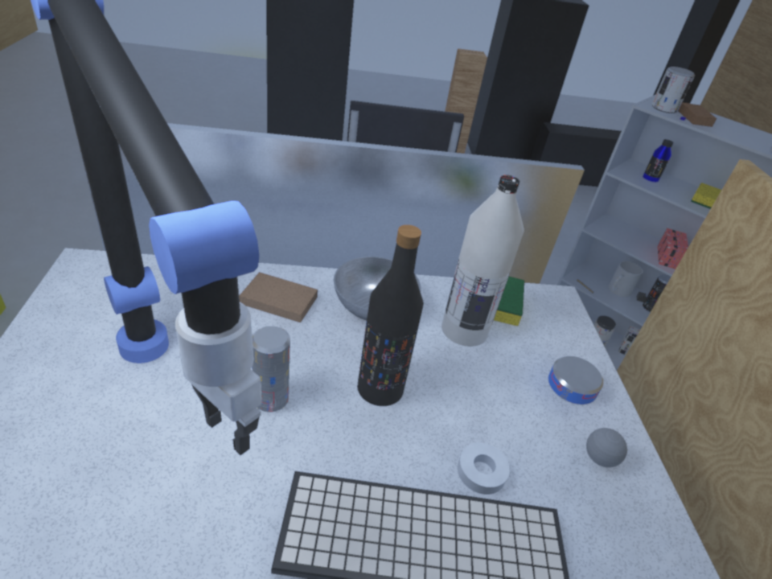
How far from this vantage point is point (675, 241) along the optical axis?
171.9cm

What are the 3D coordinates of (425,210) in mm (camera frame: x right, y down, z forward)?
(88, -179, 1227)

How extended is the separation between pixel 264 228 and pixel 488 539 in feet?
2.706

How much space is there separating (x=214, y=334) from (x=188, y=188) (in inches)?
4.53

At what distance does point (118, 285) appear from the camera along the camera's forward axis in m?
0.766

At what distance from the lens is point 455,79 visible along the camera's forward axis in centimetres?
247.5

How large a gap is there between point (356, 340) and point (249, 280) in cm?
25.2

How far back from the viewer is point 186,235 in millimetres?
373

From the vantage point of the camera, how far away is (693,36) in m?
2.213

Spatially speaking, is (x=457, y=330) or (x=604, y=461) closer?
(x=604, y=461)

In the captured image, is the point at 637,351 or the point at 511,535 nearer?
the point at 511,535

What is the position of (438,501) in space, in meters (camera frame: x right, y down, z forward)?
(0.069, 0.279, 0.714)

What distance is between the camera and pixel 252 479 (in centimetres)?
72.2

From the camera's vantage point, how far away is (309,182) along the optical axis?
1.170 m

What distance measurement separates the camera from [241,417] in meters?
0.478

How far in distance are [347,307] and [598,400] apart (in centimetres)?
45.4

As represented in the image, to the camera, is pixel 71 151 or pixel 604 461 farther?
pixel 71 151
